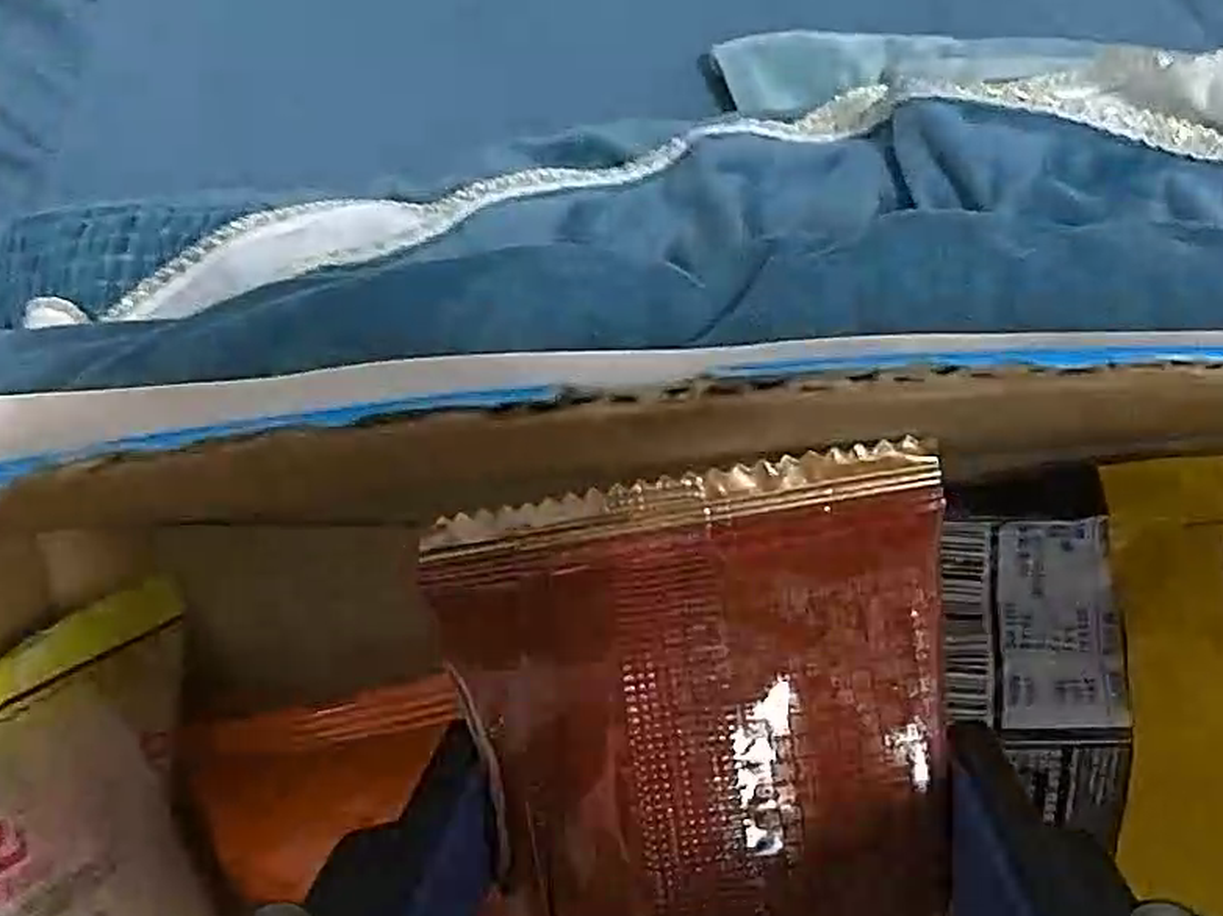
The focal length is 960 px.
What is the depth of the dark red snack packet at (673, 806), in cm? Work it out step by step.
Real span ≈ 5.2 cm
Edge pixels: (507, 839), (942, 755)
Apparent span = √((942 − 507)² + (839 − 755)²) = 443 px
Depth = focal length × real span ÷ apparent span = 960 × 5.2 ÷ 443 = 11.3 cm
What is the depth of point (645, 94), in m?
0.455
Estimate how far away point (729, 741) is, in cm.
10.5
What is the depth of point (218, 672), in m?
0.177
